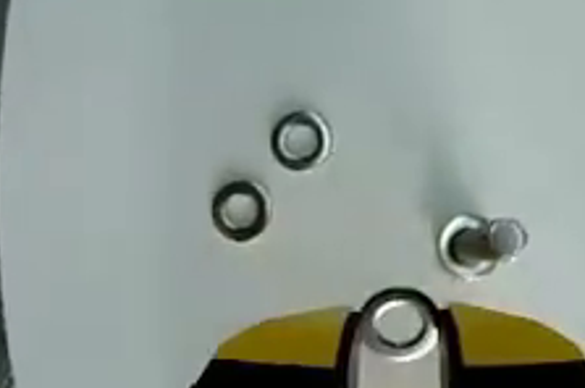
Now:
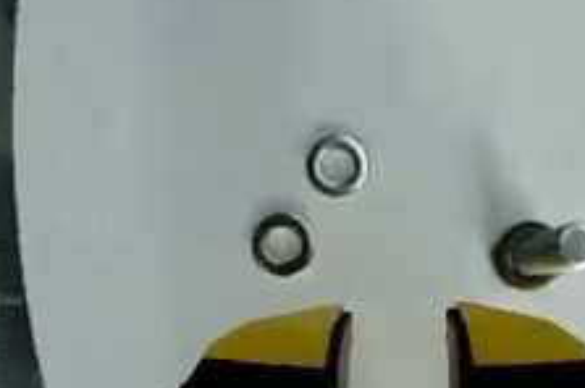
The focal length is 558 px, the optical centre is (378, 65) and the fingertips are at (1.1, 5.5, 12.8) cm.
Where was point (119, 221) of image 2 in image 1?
[91, 175]
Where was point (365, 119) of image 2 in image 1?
[332, 98]
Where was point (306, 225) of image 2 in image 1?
[265, 194]
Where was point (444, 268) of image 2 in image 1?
[392, 248]
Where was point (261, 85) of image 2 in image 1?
[237, 56]
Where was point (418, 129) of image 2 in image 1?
[382, 113]
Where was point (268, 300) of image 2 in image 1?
[227, 265]
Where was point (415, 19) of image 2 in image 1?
[392, 7]
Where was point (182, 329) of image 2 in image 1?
[141, 284]
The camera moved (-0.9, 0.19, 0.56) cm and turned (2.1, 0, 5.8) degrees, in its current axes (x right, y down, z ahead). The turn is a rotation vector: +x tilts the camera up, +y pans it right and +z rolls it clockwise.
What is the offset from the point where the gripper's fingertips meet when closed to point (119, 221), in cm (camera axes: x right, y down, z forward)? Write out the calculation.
Match in image 1: (91, 175)
Lens distortion: too large to triangulate
Estimated depth ≈ 16.5 cm
Right of the camera ≈ -8.6 cm
Down from the camera ≈ 5.2 cm
Offset = (right, down, depth) − fingertips = (-8.6, 5.2, 16.5) − (1.1, 5.5, 12.8) = (-9.7, -0.3, 3.7) cm
Would the fingertips close on that exact spot? no
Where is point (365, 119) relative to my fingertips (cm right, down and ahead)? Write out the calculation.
Match in image 1: (332, 98)
Lens distortion: small
Corrected for the turn = (332, 98) rotated by (-2.1, 0, -5.8) degrees = (336, 123)
Parallax in x = 336 − 365 = -29 px
Pixels from centre = 336 − 378 = -42 px
Depth = (focal length × move right − pixels from centre × move ahead) / parallax = (558 × (-0.9) − (-42) × 0.56) / (-29) = (-502.2 − (-23.52)) / (-29) = -478.68 / (-29) = 16.5 cm
Right of the camera = (x − centre x) × depth / focal length = (365 − 378) × 16.5 / 558 = -0.4 cm
Down from the camera = (y − centre y) × depth / focal length = (119 − 65) × 16.5 / 558 = 1.6 cm
Offset = (right, down, depth) − fingertips = (-0.4, 1.6, 16.5) − (1.1, 5.5, 12.8) = (-1.5, -3.9, 3.7) cm
Would the fingertips close on that exact spot? no
